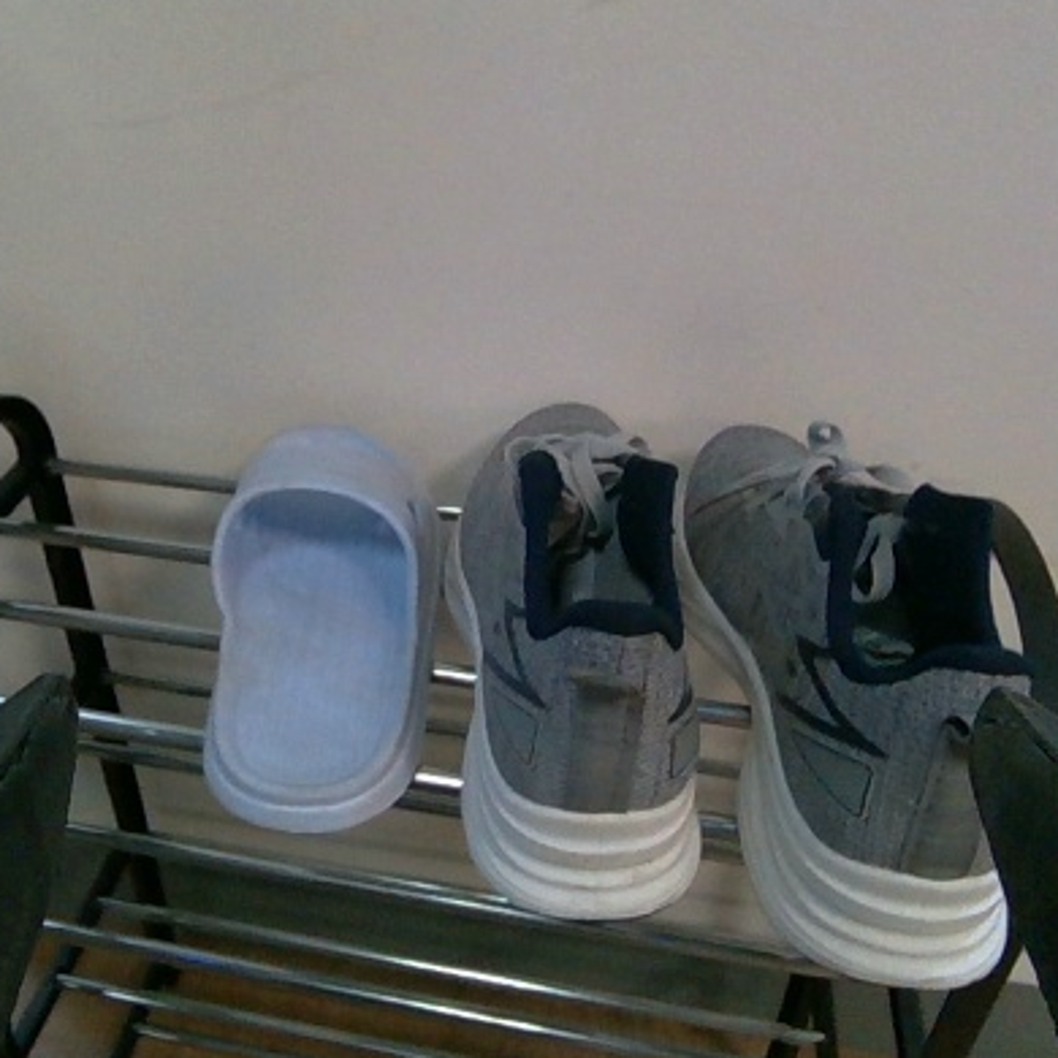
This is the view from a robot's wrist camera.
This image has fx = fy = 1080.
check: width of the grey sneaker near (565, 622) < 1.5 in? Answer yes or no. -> No
